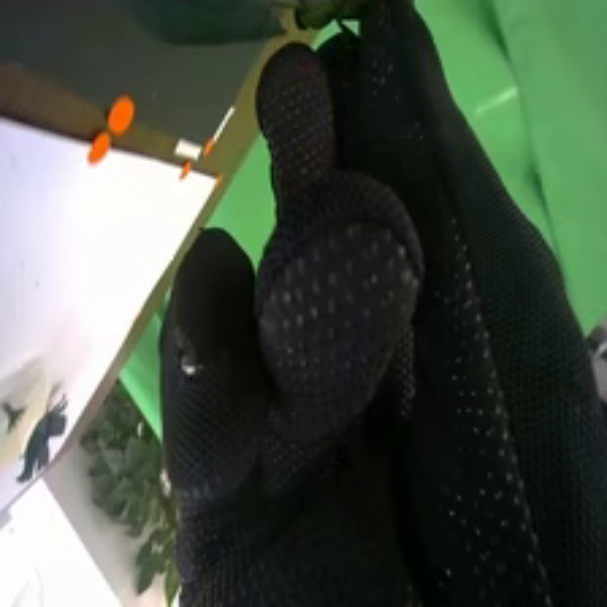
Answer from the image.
Give me the depth of the spot at (x=107, y=182). 18.0 centimetres.
Who's closer to the camera, the spot at (x=586, y=310) or the spot at (x=96, y=44)? The spot at (x=96, y=44).
Need depth of the spot at (x=52, y=50) from the camera. 11.5 centimetres.
I'm checking: the spot at (x=107, y=96) further than 40 centimetres from the camera? Return a boolean. False
Estimate how far from the lens the spot at (x=147, y=52) is. 15.0 centimetres.
Distance of the spot at (x=559, y=212) from the lens? 101.8 centimetres.
